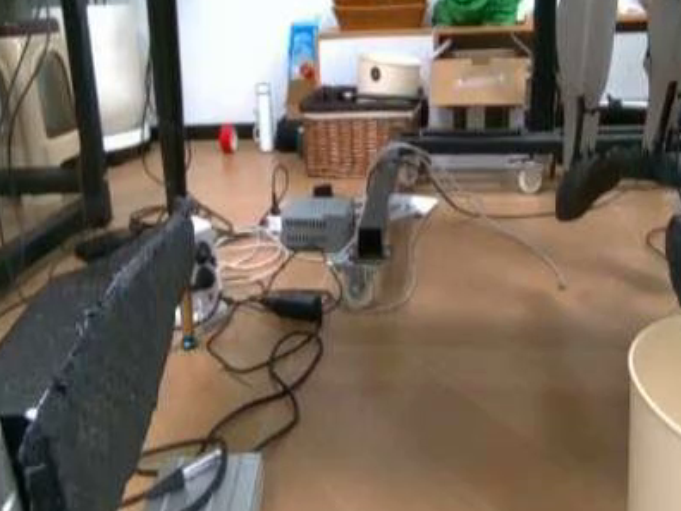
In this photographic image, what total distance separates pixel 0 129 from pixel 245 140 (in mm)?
991

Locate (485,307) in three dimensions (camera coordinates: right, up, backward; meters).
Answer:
(0.311, -0.080, -1.166)

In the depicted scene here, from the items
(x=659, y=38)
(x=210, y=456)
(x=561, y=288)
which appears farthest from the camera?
(x=561, y=288)

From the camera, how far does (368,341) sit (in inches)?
42.80

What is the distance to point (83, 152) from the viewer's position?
1684 millimetres

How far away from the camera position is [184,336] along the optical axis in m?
1.105

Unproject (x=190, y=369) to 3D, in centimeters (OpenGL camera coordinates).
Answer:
(-27.4, -15.5, -104.8)

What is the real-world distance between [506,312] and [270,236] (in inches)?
27.31

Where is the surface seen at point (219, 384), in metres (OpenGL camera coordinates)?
(-0.210, -0.168, -0.999)

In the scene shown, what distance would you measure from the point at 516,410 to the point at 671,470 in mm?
476

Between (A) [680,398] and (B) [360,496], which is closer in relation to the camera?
(A) [680,398]

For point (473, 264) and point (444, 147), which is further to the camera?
point (444, 147)

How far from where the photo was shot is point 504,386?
93.6 cm

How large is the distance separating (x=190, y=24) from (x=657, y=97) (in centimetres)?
208.7

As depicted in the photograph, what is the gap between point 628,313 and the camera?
1.098 meters

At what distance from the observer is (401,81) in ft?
6.363

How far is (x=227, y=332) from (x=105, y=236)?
2.221 ft

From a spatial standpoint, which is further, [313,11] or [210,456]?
[313,11]

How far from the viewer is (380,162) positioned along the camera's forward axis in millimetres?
1519

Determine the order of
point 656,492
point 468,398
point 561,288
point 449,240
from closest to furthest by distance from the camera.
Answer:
point 656,492 < point 468,398 < point 561,288 < point 449,240

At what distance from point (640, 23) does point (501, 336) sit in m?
1.454

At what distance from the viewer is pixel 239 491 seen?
2.360 feet

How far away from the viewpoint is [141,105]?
2.463 metres
